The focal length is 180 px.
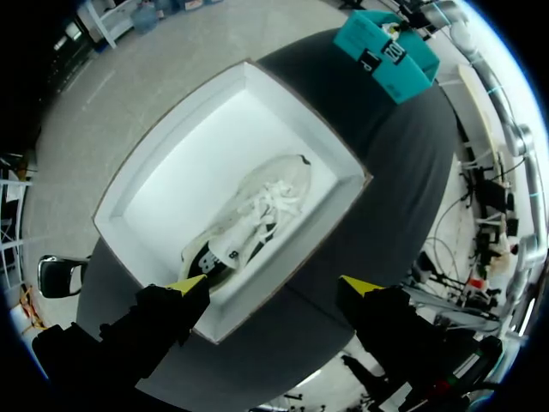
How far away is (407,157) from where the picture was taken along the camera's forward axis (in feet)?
1.326

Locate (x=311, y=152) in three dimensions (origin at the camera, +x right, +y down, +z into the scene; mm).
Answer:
(75, -117, 348)

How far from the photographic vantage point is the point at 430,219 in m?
0.437

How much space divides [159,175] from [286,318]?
15.65 inches

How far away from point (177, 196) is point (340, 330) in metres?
0.501

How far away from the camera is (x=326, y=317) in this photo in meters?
0.372

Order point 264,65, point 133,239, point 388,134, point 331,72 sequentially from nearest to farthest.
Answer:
point 133,239 → point 264,65 → point 331,72 → point 388,134

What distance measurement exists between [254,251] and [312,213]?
0.149m

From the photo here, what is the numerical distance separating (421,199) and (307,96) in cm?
44.6

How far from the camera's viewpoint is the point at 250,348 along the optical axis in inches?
13.37

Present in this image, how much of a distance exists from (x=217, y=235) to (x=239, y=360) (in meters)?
0.363

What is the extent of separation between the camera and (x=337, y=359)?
123.5cm

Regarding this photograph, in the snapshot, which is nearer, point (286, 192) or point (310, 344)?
point (286, 192)

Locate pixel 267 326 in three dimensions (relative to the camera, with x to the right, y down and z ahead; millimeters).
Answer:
(-17, 259, 345)

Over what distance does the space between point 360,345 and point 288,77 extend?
2091 millimetres

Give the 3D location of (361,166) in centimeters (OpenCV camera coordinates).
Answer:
(14.1, -7.1, 26.5)

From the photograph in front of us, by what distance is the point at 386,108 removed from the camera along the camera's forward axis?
0.387 meters

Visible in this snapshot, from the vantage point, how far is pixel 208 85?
218 mm

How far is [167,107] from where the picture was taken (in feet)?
3.079

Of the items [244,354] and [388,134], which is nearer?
[244,354]

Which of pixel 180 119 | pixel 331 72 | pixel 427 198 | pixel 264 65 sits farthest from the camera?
pixel 427 198

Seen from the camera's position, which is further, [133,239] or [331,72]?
[331,72]

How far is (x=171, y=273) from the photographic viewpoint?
29.8 cm
